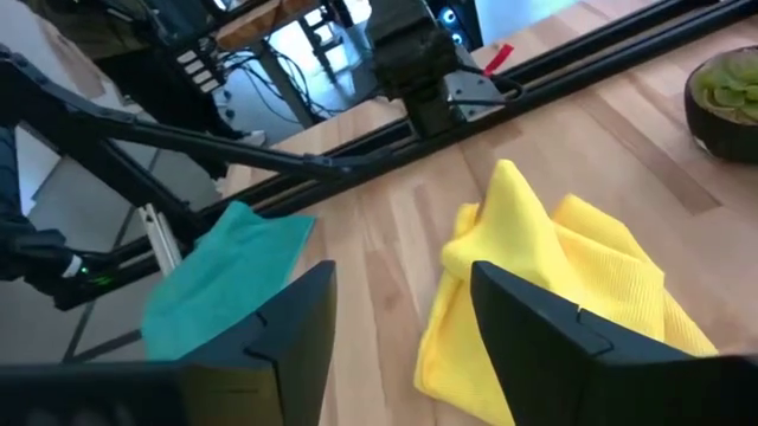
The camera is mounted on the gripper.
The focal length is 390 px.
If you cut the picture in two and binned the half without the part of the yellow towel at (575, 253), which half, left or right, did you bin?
Left.
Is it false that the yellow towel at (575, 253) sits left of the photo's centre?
Yes.
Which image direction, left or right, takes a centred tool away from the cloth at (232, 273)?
Right.
